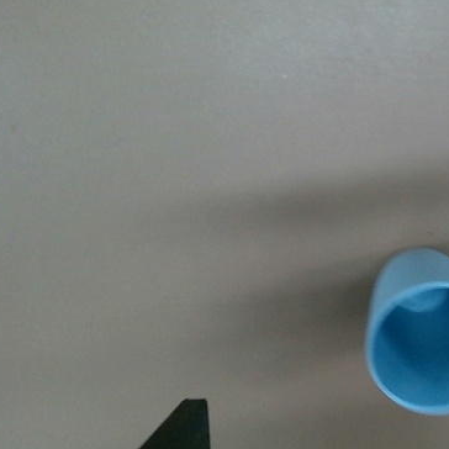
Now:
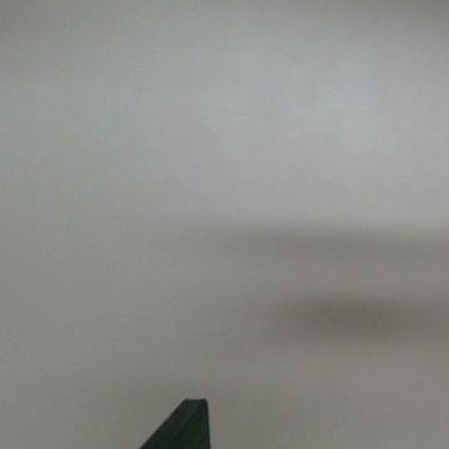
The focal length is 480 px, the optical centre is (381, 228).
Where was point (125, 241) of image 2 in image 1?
[253, 127]
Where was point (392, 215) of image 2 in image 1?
out of view
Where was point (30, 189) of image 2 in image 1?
[87, 74]
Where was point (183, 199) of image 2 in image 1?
[331, 32]
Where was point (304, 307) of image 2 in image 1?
out of view
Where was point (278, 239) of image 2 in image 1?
out of view
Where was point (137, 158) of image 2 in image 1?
out of view
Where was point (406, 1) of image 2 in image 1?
out of view
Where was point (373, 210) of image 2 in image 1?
out of view
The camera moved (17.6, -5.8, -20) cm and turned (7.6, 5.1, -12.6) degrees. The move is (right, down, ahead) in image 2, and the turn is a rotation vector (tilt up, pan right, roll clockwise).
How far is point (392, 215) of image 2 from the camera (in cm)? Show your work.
In image 1: out of view, so can't triangulate
Depth by eye ~ 53.1 cm
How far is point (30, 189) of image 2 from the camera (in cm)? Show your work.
In image 1: (87, 74)
Lens distortion: too large to triangulate
Depth by eye ~ 49.4 cm
